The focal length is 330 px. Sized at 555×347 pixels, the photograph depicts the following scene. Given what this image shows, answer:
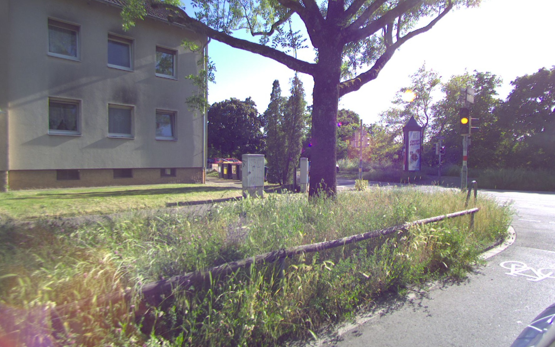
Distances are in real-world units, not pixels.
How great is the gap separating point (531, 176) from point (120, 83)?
25785 millimetres

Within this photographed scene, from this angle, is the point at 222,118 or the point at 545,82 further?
the point at 222,118

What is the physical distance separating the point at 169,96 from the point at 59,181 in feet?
18.4

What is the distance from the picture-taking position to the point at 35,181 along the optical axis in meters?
11.7

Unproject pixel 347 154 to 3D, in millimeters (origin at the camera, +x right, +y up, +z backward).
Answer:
(9857, 2536, -45880)

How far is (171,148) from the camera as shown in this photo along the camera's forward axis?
15.1 metres

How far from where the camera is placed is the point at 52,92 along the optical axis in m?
11.8

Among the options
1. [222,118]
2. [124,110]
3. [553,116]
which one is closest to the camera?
[124,110]

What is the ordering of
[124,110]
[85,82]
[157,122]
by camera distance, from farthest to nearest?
1. [157,122]
2. [124,110]
3. [85,82]

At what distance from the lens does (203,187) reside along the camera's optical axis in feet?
42.0

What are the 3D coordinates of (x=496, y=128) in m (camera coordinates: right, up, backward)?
(24.61, 4.90, -36.63)

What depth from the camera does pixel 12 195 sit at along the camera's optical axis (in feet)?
30.2

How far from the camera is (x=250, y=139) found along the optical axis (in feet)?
188

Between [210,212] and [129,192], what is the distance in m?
5.42

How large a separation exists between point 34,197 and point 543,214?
1467cm

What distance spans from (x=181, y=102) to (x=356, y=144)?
360 inches

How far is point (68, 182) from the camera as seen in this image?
1236 centimetres

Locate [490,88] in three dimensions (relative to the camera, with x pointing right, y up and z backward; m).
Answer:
(24.17, 9.28, -36.74)

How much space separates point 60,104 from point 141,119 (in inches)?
156

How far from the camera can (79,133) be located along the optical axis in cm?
1250

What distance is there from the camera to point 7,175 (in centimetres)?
1094

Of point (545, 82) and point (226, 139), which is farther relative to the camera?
point (226, 139)

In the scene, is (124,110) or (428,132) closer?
(124,110)
